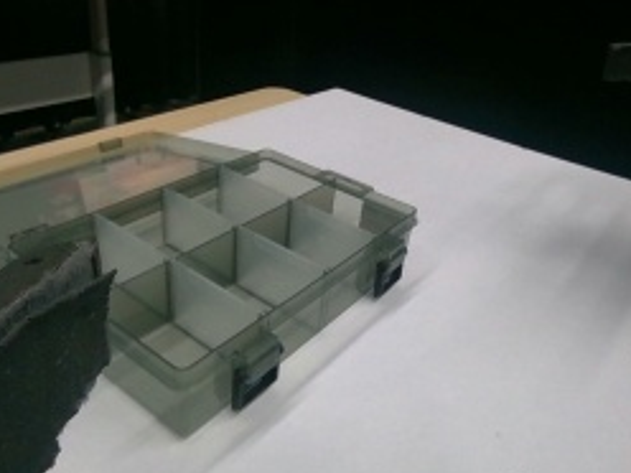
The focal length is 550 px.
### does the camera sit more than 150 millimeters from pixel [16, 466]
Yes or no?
No.

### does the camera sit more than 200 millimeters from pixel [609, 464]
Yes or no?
Yes.

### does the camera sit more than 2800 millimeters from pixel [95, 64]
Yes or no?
No.

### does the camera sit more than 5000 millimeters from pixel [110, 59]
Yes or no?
No.

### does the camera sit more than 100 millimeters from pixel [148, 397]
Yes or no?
Yes.

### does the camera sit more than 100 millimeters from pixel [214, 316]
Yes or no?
Yes.

